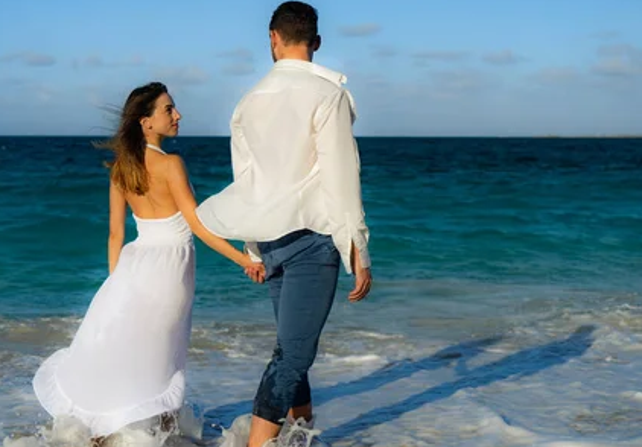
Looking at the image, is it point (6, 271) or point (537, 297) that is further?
point (6, 271)

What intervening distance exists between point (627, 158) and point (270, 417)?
5157cm

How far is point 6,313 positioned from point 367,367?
396 cm

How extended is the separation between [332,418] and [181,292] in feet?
4.70

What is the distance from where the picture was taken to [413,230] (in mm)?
15604

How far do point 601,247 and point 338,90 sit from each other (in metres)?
11.2

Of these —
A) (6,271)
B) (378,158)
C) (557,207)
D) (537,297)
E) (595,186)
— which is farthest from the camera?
(378,158)

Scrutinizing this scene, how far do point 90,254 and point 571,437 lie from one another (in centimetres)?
1012

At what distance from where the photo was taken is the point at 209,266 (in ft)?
37.8

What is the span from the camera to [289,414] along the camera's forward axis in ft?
14.2

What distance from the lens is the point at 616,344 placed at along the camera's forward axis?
275 inches

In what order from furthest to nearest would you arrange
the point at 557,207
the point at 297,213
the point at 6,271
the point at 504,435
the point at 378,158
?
the point at 378,158 → the point at 557,207 → the point at 6,271 → the point at 504,435 → the point at 297,213

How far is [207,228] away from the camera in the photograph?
3809mm

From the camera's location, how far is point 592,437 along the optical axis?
4.50 meters

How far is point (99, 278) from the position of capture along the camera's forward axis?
36.5 ft

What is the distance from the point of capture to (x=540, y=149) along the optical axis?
7470 centimetres

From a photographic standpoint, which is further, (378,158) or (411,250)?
(378,158)

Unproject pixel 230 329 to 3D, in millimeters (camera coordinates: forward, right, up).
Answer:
(7706, -792, -925)

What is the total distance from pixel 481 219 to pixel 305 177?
14.2 m

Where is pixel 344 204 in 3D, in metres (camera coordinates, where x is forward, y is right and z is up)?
(3.48, 0.09, 0.08)

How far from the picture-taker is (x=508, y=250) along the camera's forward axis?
44.2ft

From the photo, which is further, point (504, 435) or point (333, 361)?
point (333, 361)

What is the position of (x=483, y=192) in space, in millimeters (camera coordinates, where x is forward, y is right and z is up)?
(24033, 4477, 862)
